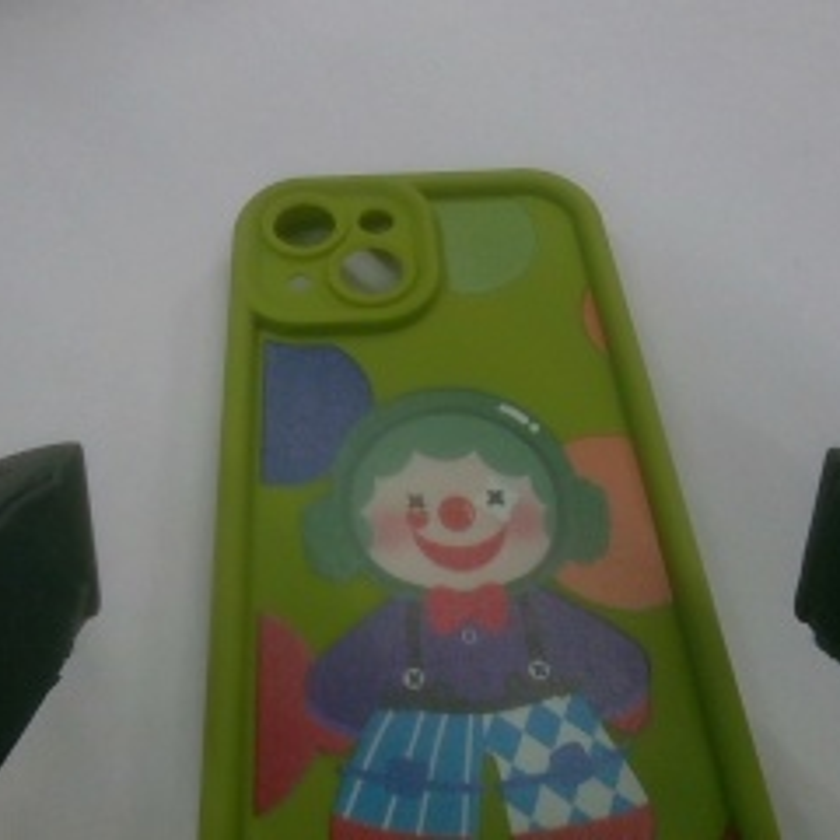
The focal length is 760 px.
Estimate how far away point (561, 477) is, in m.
0.12
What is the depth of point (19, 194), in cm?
17.8
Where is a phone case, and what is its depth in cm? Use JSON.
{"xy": [474, 684], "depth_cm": 10.8}
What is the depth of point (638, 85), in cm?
19.6
